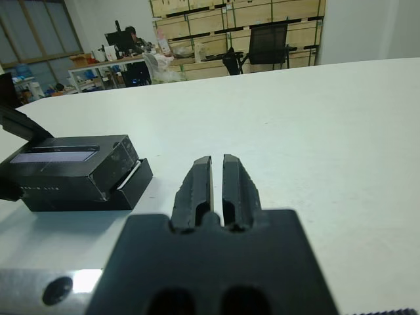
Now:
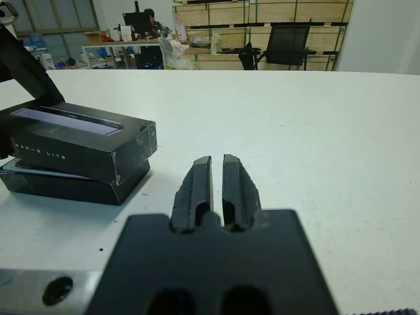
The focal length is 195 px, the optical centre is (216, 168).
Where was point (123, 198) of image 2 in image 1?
[134, 203]
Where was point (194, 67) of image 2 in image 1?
[181, 77]
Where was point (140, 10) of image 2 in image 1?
[122, 29]
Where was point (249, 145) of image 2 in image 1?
[238, 143]
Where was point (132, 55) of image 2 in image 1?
[118, 73]
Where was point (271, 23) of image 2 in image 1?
[250, 26]
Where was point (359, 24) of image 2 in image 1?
[335, 16]
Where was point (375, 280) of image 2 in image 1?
[353, 239]
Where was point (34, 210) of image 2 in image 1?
[55, 224]
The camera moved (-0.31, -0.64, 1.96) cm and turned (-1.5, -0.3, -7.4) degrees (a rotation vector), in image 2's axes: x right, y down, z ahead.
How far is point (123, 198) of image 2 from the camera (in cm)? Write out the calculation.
Same point in image 1: (134, 203)
Lens distortion: small
Corrected for the turn = (134, 203) rotated by (1.5, 0.3, 7.4) degrees = (132, 187)
Parallax in y = 187 - 198 = -11 px
Pixels from centre = 187 - 168 = 19 px
Depth = (focal length * move down - pixels from centre * move ahead) / parallax = (195 * (-0.64) - 19 * 1.96) / (-11) = (-124.8 - 37.24) / (-11) = -162.04 / (-11) = 14.7 cm
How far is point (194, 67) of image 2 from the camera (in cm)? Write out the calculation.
Same point in image 1: (181, 77)
Lens distortion: small
Corrected for the turn = (181, 77) rotated by (1.5, 0.3, 7.4) degrees = (194, 67)
Parallax in x = 194 - 194 = 0 px, too small to triangulate
Depth by eye ~ 236.5 cm
